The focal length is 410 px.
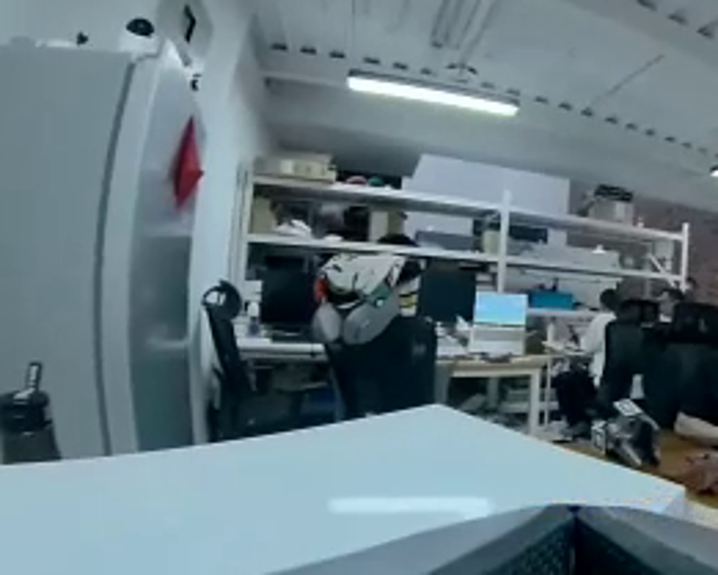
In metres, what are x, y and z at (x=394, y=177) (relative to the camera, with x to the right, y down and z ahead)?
(0.348, -1.212, 4.700)

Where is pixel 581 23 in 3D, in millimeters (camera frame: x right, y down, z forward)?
(1218, -1723, 2132)

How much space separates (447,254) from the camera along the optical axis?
321.9cm

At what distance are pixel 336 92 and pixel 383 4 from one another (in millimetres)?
1214

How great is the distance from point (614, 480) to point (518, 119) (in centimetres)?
377.3

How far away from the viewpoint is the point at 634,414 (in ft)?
2.783

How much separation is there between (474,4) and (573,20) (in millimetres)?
631

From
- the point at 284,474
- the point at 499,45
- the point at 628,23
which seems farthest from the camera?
the point at 499,45

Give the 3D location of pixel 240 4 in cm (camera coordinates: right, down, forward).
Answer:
(-68.0, -133.6, 198.8)

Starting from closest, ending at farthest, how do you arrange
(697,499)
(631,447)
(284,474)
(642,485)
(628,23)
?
1. (642,485)
2. (284,474)
3. (697,499)
4. (631,447)
5. (628,23)

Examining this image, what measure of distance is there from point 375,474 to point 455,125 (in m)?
3.796

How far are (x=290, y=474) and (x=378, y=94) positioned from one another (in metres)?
3.839

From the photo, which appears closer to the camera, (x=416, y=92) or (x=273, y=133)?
(x=416, y=92)

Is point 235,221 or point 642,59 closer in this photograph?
point 642,59

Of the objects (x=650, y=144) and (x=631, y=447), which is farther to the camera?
(x=650, y=144)

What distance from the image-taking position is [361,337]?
1417mm

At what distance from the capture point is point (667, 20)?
1.749 meters

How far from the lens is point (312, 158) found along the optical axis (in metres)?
3.310

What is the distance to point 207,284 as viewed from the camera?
2297 millimetres

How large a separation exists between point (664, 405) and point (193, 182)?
5.605 ft

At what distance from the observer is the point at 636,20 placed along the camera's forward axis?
5.798 feet

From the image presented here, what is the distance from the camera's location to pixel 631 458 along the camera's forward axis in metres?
0.798

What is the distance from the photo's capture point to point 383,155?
4.245 m
